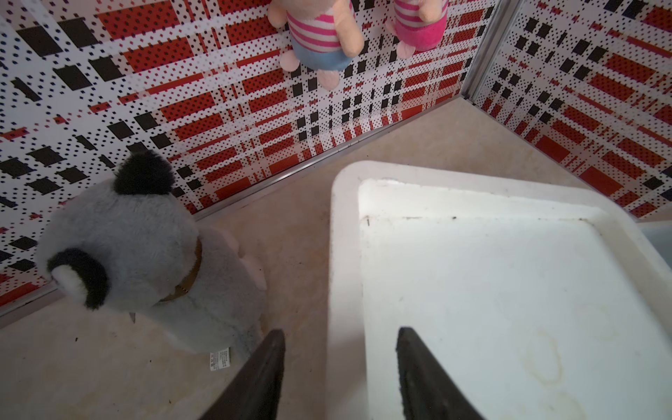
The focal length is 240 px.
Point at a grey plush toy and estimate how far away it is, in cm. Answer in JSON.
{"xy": [145, 254], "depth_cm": 20.1}
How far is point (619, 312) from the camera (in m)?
0.13
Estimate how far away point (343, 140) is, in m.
0.58
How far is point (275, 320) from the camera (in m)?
0.35
